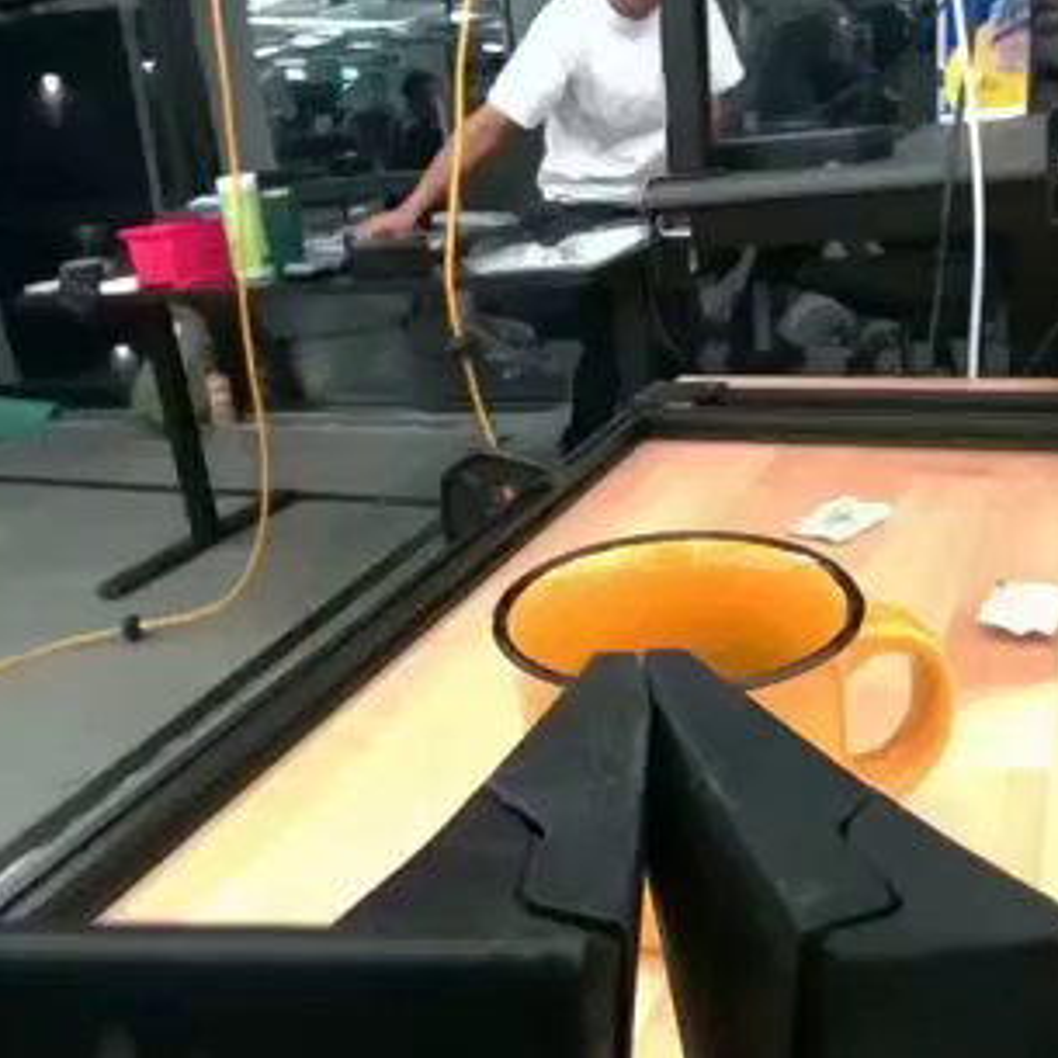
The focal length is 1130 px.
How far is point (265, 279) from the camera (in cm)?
244.5
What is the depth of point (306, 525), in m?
3.372
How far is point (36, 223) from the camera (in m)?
4.621
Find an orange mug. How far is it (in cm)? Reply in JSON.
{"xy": [744, 601], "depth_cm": 38.4}
